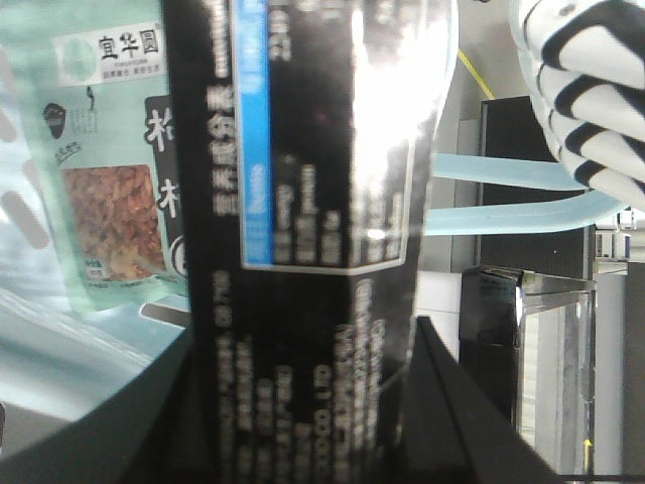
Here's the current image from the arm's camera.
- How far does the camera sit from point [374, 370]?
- 6.6 centimetres.
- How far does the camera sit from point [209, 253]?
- 6.6 centimetres.
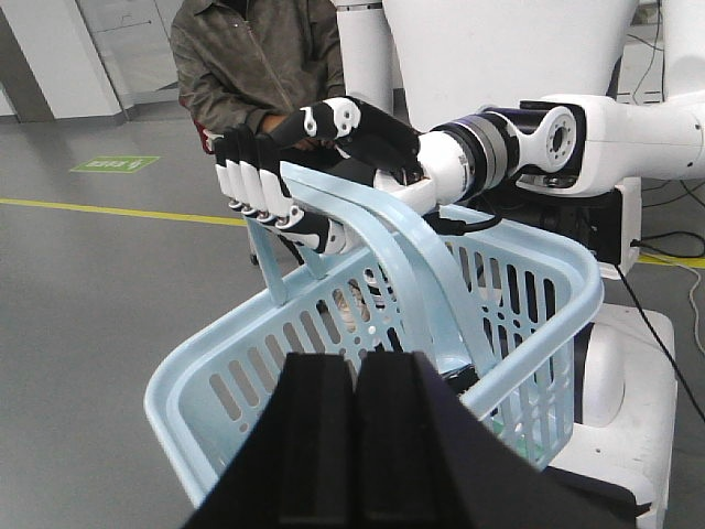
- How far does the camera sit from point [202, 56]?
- 185.5 centimetres.
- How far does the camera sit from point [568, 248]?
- 42.1 centimetres.
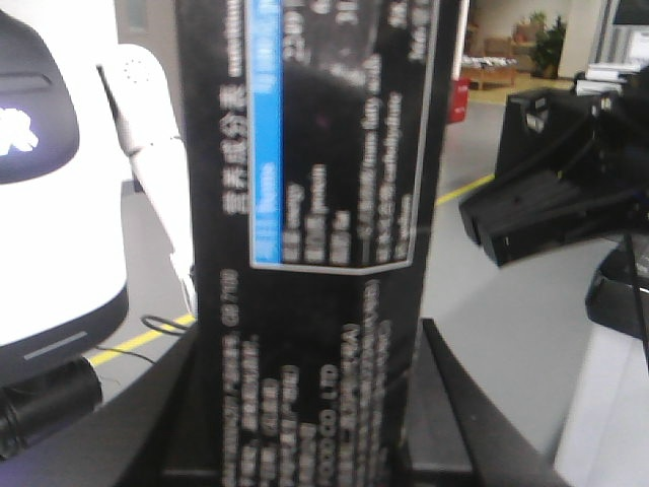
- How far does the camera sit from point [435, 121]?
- 6.3 centimetres.
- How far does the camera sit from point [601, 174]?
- 20.7 centimetres.
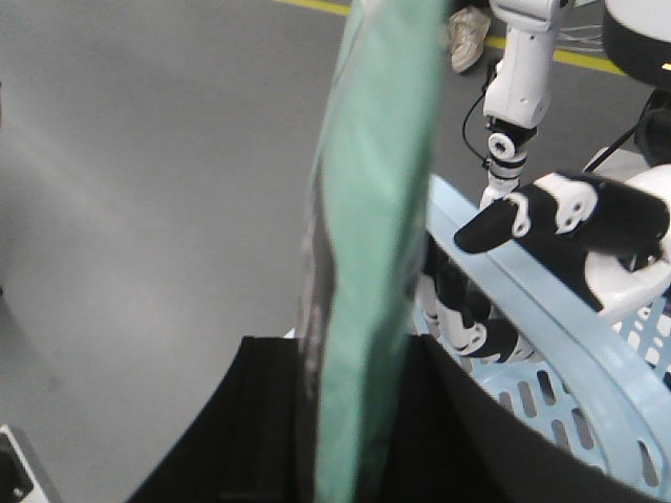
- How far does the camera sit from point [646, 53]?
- 52.7 centimetres.
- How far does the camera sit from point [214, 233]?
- 165.5 centimetres.
